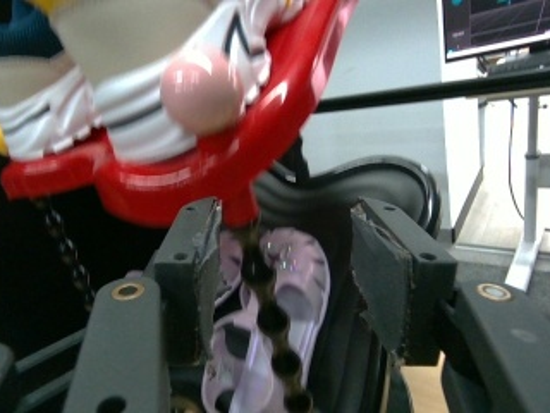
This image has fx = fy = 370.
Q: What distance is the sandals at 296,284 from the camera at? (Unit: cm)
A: 28.8
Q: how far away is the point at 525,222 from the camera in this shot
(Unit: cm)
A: 156.7
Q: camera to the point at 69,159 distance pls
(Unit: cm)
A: 23.5
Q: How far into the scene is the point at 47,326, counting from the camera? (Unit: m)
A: 1.139
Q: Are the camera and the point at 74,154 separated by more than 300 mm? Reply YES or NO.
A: NO
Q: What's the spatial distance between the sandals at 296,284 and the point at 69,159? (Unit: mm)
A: 183
